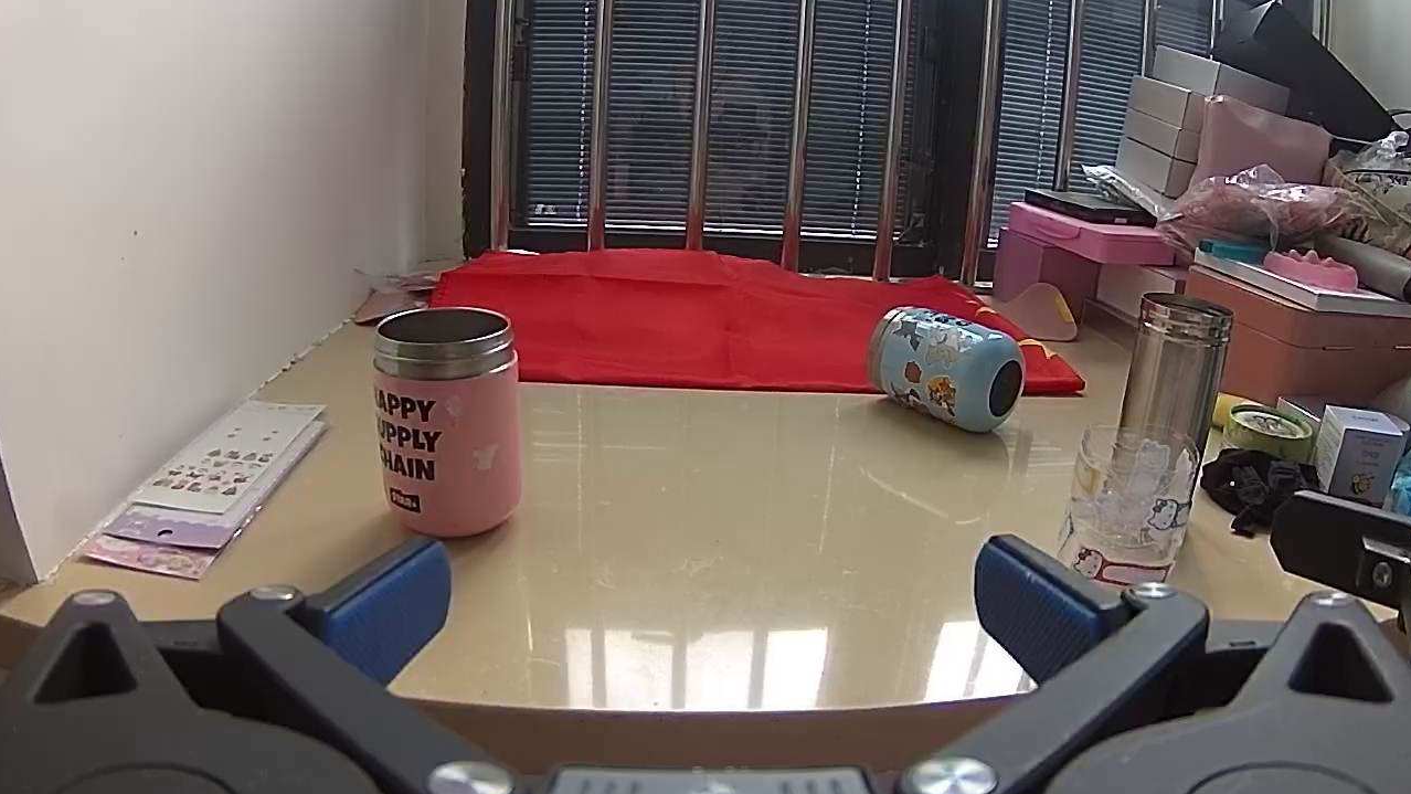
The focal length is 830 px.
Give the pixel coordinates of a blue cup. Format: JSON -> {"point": [945, 367]}
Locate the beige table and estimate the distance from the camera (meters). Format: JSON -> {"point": [719, 507], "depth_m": 0.49}
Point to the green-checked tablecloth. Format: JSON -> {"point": null}
